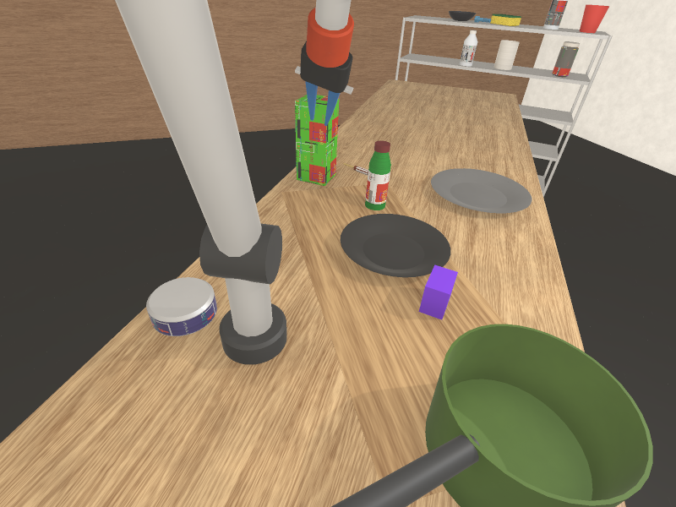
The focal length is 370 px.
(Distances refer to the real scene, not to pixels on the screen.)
What's the length of the vector from the spot at column 547, row 431 to the spot at column 378, row 206? Tell me briefly.

roughly 19.2 inches

What's the length of the vector from the spot at column 575, row 412 to the block at column 438, row 291? Tell me briefly.

roughly 7.8 inches

What's the length of the vector from the pot at column 523, row 428 to the bottle at column 378, row 177? Tell me briefly.

roughly 19.1 inches

